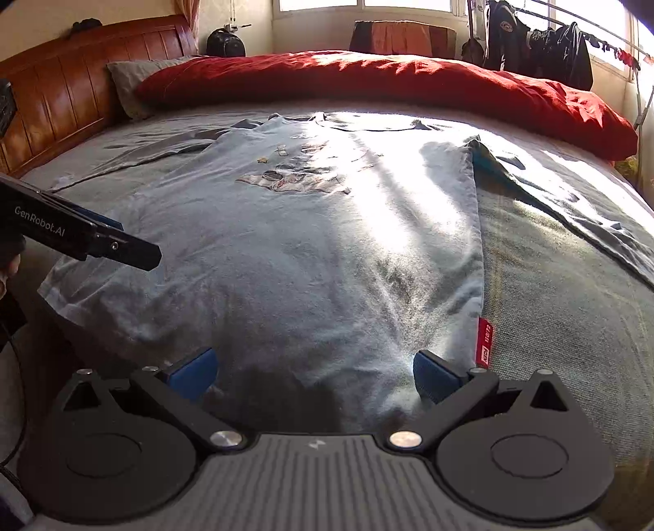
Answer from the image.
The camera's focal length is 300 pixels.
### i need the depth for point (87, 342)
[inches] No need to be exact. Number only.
7

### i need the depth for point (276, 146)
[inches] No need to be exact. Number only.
16

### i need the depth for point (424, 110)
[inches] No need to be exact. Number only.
25

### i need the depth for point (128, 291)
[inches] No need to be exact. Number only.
8

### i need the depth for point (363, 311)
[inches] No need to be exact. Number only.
7

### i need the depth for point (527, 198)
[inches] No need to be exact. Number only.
10

